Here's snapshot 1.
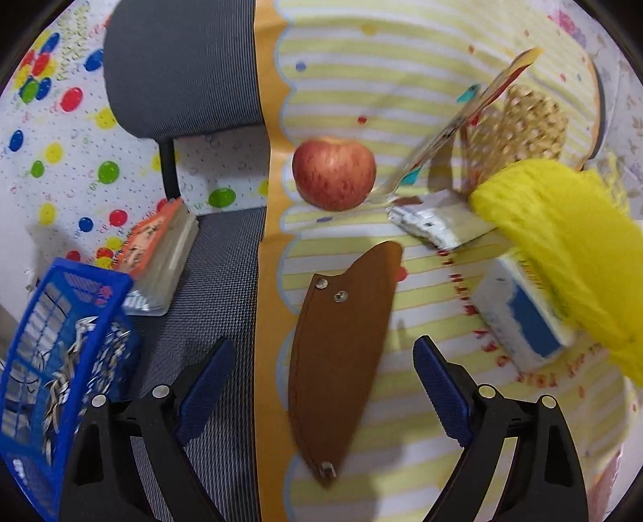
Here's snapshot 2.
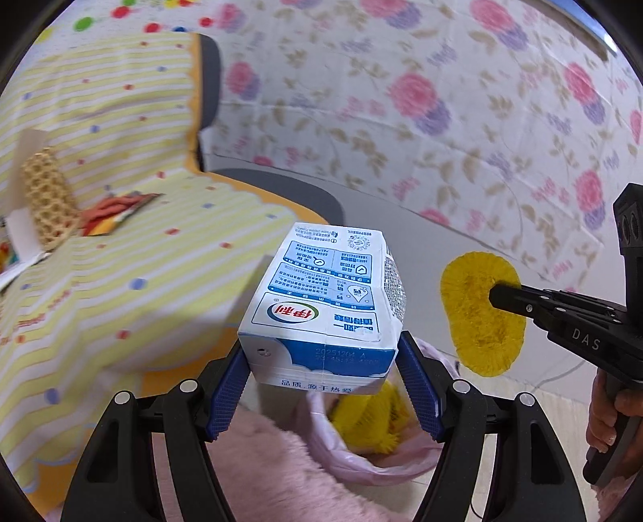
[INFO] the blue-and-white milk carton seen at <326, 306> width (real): 6.8 centimeters
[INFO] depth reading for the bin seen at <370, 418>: 43.3 centimeters
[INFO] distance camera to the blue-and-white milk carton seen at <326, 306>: 10.6 centimeters
